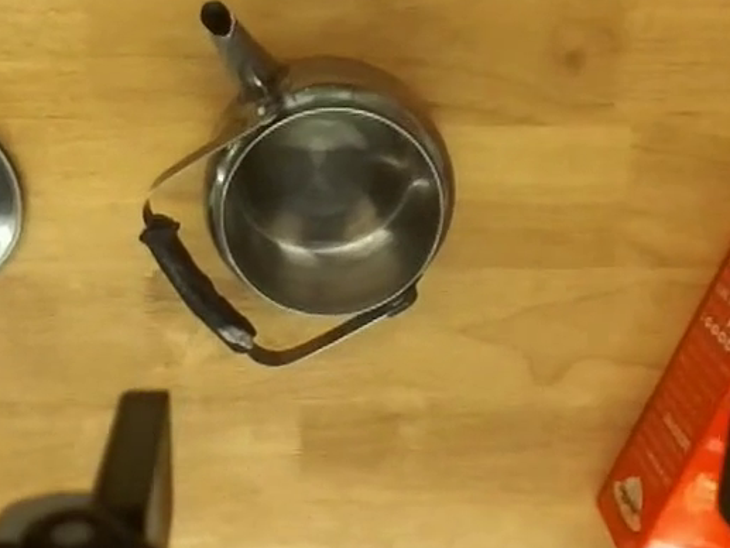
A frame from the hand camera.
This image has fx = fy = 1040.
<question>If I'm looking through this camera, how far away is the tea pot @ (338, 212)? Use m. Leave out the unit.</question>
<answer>0.527</answer>
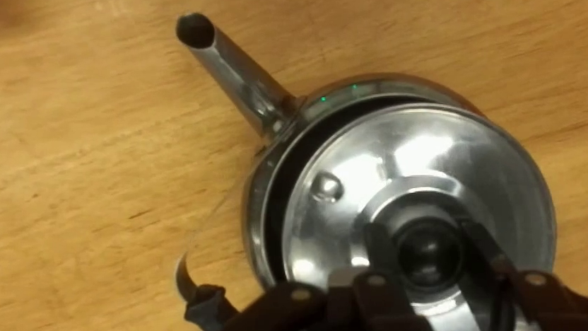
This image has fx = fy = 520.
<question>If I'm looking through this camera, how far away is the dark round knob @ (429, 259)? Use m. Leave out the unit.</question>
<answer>0.161</answer>
